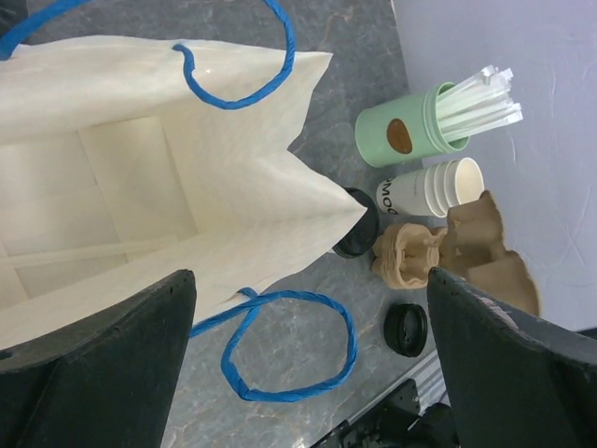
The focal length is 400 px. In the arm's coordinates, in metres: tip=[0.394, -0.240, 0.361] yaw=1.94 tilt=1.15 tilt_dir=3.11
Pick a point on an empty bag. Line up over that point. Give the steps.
Empty bag: pixel (90, 187)
Going straight down, the gripper lands at: (91, 275)
Gap right in the picture ≈ -0.005 m
Gap up in the picture ≈ 0.091 m
Picture right, in the arm's axes = (cos(yaw), sin(yaw)) = (cos(1.94), sin(1.94)) = (-0.361, 0.933)
Picture up, in the arm's axes = (-sin(yaw), cos(yaw)) = (-0.933, -0.361)
Move = gap right · picture right + gap up · picture up = -0.005 · (-0.361, 0.933) + 0.091 · (-0.933, -0.361) = (-0.083, -0.038) m
New position = tip + move = (0.394, -0.240) + (-0.083, -0.038) = (0.311, -0.278) m
Distance to move = √((-0.083)² + (-0.038)²) = 0.091 m
Lined up before the move (within 0.02 m)? 0.091 ≥ 0.02, so no
